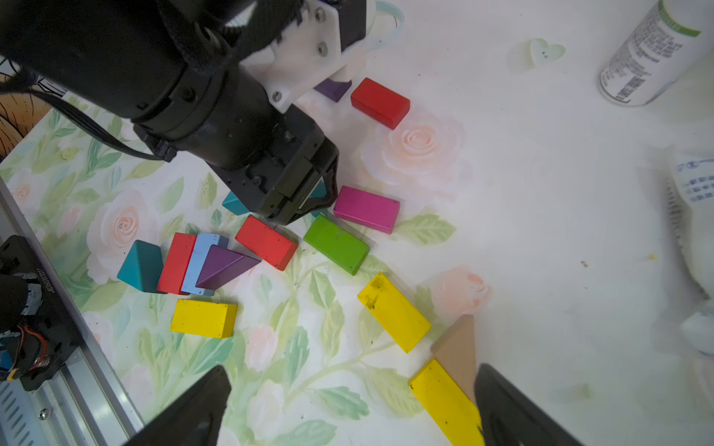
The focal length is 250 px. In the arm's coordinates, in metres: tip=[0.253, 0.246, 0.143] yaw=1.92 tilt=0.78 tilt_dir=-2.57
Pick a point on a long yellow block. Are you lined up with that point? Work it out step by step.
Long yellow block: pixel (394, 310)
Spot straight below the gripper: (383, 340)
Offset right in the picture ≈ 0.011 m
Offset up in the picture ≈ 0.022 m
Picture right, in the arm's axes = (cos(yaw), sin(yaw)) = (cos(1.92), sin(1.92)) = (-0.342, 0.940)
Picture up, in the arm's axes = (-sin(yaw), cos(yaw)) = (-0.940, -0.342)
Move = offset right × picture right + offset up × picture up = 0.011 × (-0.342, 0.940) + 0.022 × (-0.940, -0.342) = (-0.024, 0.003) m
Target = tip + move = (0.253, 0.246) + (-0.024, 0.003) = (0.229, 0.249) m
Distance to move = √((-0.024)² + 0.003²) = 0.024 m
Lined up (within 0.02 m)? 0.024 ≥ 0.02, so no
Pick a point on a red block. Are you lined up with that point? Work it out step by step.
Red block: pixel (176, 262)
Spot straight below the gripper: (383, 340)
Offset right in the picture ≈ -0.214 m
Offset up in the picture ≈ 0.066 m
Picture right, in the arm's axes = (cos(yaw), sin(yaw)) = (cos(1.92), sin(1.92)) = (-0.342, 0.940)
Picture up, in the arm's axes = (-sin(yaw), cos(yaw)) = (-0.940, -0.342)
Move = offset right × picture right + offset up × picture up = -0.214 × (-0.342, 0.940) + 0.066 × (-0.940, -0.342) = (0.011, -0.224) m
Target = tip + move = (0.253, 0.246) + (0.011, -0.224) = (0.264, 0.022) m
Distance to move = √(0.011² + (-0.224)²) = 0.224 m
Lined up (within 0.02 m)? 0.224 ≥ 0.02, so no
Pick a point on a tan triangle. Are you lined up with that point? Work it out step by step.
Tan triangle: pixel (457, 351)
Spot straight below the gripper: (383, 340)
Offset right in the picture ≈ 0.057 m
Offset up in the picture ≈ -0.004 m
Picture right, in the arm's axes = (cos(yaw), sin(yaw)) = (cos(1.92), sin(1.92)) = (-0.342, 0.940)
Picture up, in the arm's axes = (-sin(yaw), cos(yaw)) = (-0.940, -0.342)
Move = offset right × picture right + offset up × picture up = 0.057 × (-0.342, 0.940) + (-0.004) × (-0.940, -0.342) = (-0.016, 0.055) m
Target = tip + move = (0.253, 0.246) + (-0.016, 0.055) = (0.237, 0.301) m
Distance to move = √((-0.016)² + 0.055²) = 0.057 m
Lined up (within 0.02 m)? 0.057 ≥ 0.02, so no
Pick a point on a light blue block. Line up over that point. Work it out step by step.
Light blue block: pixel (201, 262)
Spot straight below the gripper: (383, 340)
Offset right in the picture ≈ -0.183 m
Offset up in the picture ≈ 0.065 m
Picture right, in the arm's axes = (cos(yaw), sin(yaw)) = (cos(1.92), sin(1.92)) = (-0.342, 0.940)
Picture up, in the arm's axes = (-sin(yaw), cos(yaw)) = (-0.940, -0.342)
Move = offset right × picture right + offset up × picture up = -0.183 × (-0.342, 0.940) + 0.065 × (-0.940, -0.342) = (0.001, -0.194) m
Target = tip + move = (0.253, 0.246) + (0.001, -0.194) = (0.254, 0.052) m
Distance to move = √(0.001² + (-0.194)²) = 0.194 m
Lined up before moving (within 0.02 m)? 0.194 ≥ 0.02, so no
